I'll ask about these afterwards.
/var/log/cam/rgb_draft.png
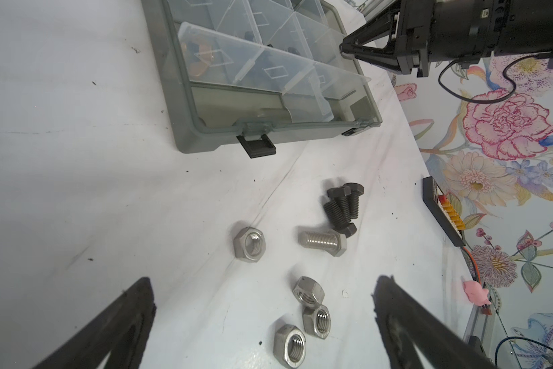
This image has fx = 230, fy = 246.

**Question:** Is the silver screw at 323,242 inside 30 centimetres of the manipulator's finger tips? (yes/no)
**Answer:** yes

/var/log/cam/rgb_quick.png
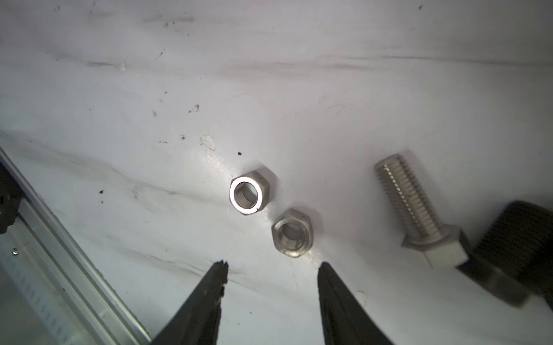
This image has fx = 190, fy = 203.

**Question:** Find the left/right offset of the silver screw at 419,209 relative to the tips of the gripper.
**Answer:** 7.1 centimetres to the right

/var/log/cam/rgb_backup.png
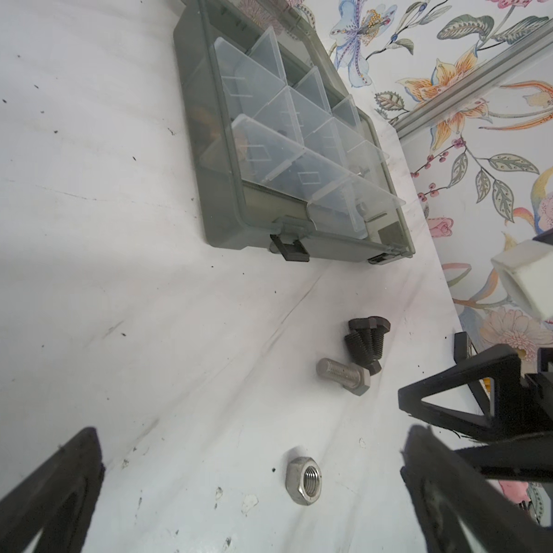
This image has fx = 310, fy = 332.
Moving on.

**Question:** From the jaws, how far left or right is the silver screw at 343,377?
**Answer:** 7.9 centimetres to the right

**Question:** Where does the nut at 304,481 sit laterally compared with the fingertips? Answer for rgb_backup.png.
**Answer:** 3.5 centimetres to the right

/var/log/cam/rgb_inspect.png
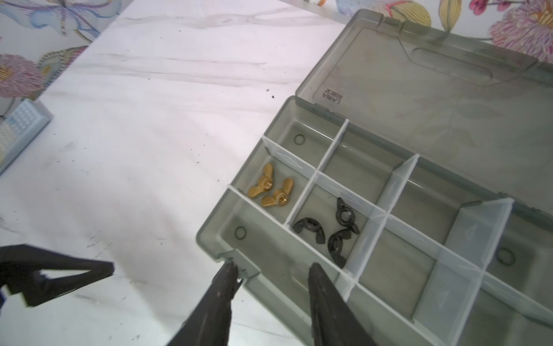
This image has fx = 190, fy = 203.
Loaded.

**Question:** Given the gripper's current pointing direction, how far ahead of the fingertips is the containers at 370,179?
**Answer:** approximately 14.0 centimetres

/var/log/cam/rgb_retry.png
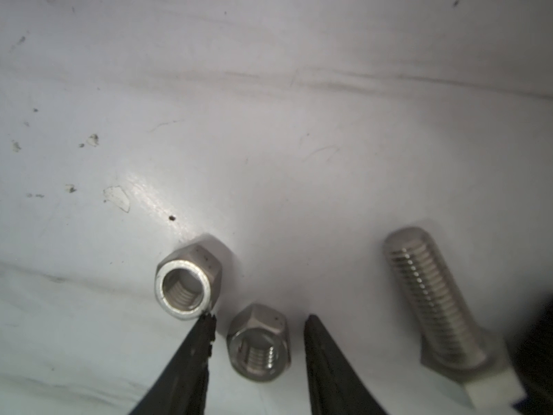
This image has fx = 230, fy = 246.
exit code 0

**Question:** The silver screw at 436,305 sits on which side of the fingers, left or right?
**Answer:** right

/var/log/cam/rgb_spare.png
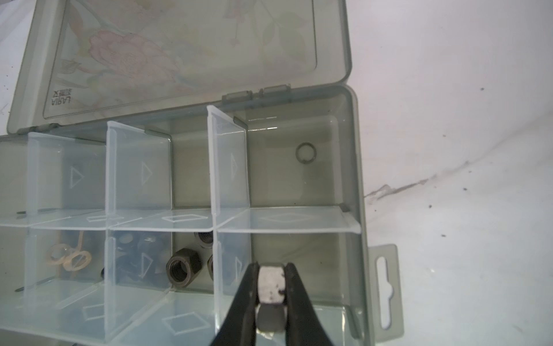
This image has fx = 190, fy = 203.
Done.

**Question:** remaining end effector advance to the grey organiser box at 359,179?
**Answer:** approximately 1.9 centimetres

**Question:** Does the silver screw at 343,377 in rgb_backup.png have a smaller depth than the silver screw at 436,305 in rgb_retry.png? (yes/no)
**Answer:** no

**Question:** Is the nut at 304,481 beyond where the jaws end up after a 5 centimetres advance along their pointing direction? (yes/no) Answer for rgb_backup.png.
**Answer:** yes

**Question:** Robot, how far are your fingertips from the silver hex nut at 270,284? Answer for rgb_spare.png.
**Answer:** approximately 1.2 centimetres

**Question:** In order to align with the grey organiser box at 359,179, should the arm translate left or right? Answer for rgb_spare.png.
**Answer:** right

